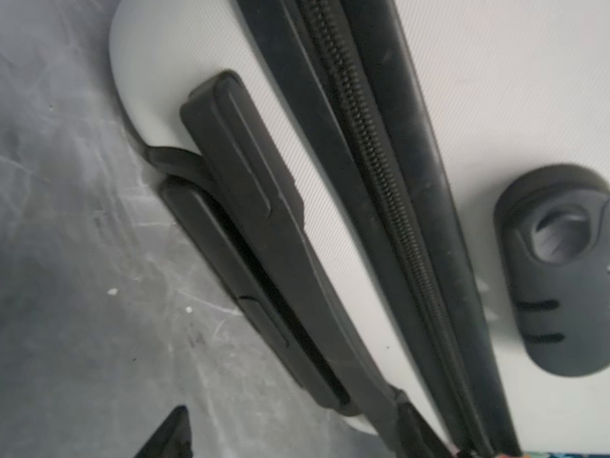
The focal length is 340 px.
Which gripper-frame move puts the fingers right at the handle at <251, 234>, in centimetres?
2.0 left, 1.9 up and 7.0 forward
